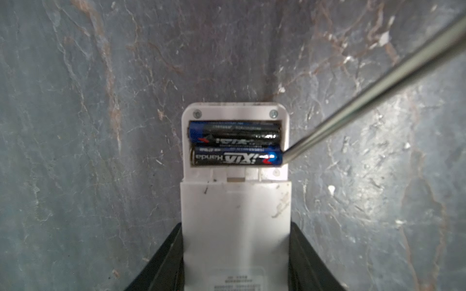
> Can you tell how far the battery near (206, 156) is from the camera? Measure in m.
0.079 metres
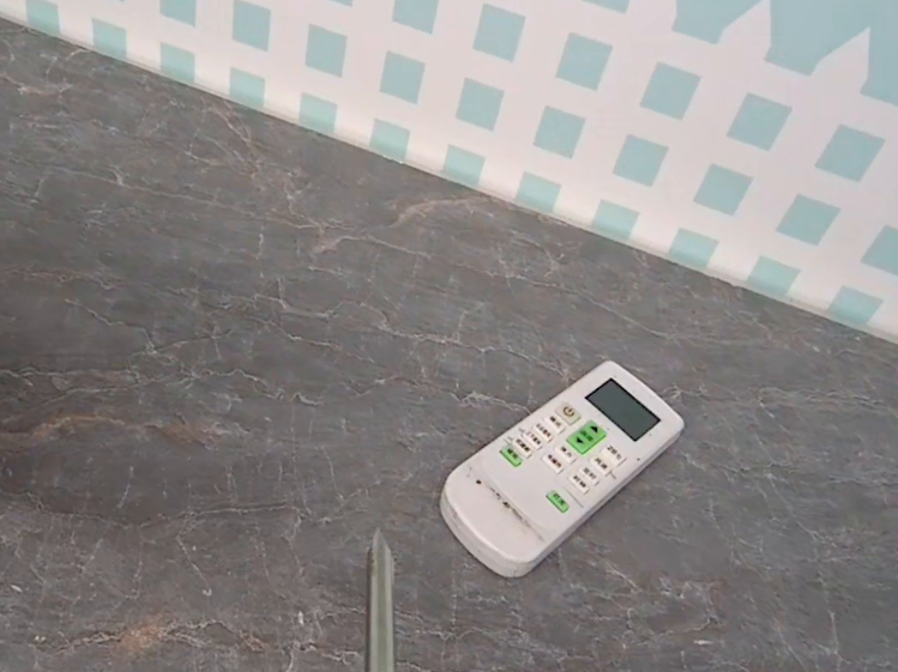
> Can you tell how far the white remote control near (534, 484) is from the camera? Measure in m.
0.392 metres
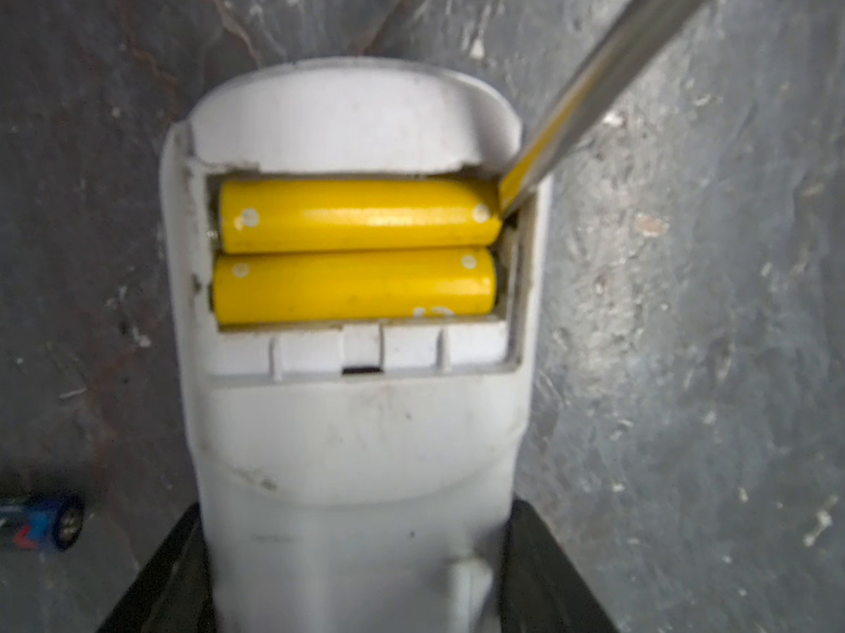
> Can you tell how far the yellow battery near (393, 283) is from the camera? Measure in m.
0.073 metres
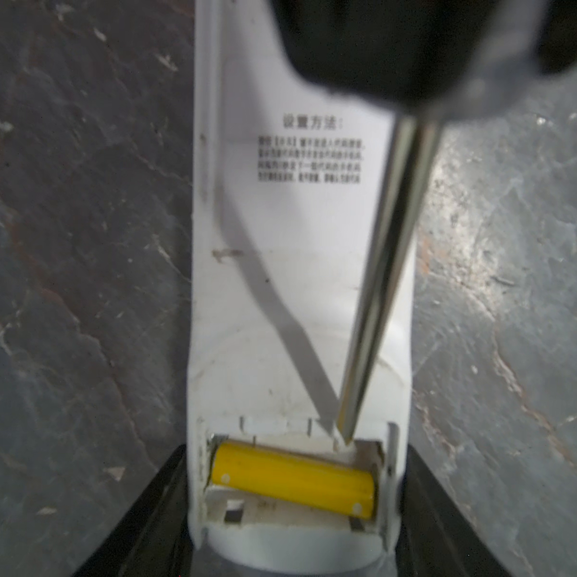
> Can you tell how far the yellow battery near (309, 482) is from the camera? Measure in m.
0.081 metres
